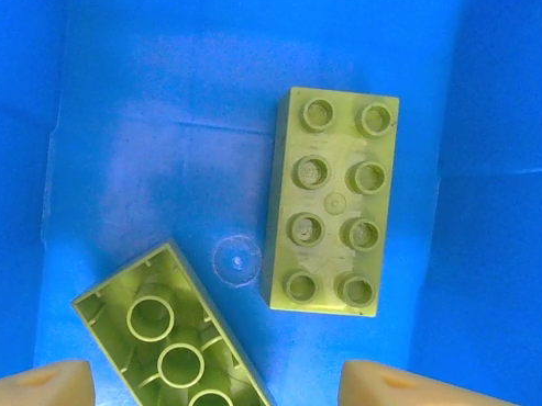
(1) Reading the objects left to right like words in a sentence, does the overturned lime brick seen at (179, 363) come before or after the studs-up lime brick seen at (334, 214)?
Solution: before
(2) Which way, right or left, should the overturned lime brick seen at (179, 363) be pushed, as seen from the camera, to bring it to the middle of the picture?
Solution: right
